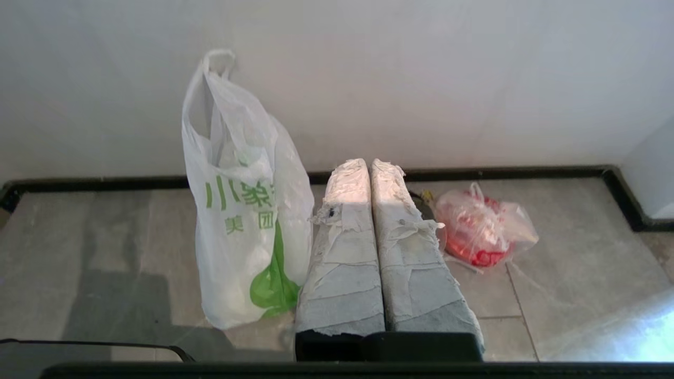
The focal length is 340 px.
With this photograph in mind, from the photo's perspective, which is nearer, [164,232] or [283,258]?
[283,258]

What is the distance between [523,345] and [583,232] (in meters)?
0.348

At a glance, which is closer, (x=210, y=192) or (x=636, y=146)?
(x=210, y=192)

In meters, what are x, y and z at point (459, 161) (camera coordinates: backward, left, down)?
(-0.885, -0.317, -0.076)

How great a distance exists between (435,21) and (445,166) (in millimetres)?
412

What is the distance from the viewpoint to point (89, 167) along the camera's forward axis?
83.6 centimetres

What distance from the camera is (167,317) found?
70.1 cm

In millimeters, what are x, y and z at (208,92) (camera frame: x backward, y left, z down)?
(-612, 233, -177)

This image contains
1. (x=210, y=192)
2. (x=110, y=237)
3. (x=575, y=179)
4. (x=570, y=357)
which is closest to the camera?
(x=210, y=192)

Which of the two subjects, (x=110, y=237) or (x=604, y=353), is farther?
(x=110, y=237)

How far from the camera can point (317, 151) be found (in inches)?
32.60

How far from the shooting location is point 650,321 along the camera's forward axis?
70.6 cm

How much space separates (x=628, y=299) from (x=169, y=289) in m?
0.996

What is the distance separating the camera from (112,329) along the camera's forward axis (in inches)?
27.00

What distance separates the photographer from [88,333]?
0.681 metres

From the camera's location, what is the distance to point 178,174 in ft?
2.874

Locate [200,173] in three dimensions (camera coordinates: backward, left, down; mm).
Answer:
(-577, 233, -30)

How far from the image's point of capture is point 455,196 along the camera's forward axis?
0.784 metres

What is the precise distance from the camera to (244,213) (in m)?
0.624

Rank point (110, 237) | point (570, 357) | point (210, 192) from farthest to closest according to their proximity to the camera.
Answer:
point (110, 237)
point (570, 357)
point (210, 192)

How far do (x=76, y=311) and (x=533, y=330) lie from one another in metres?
0.946

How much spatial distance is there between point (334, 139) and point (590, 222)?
0.676 m

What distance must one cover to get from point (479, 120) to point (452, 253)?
303 mm
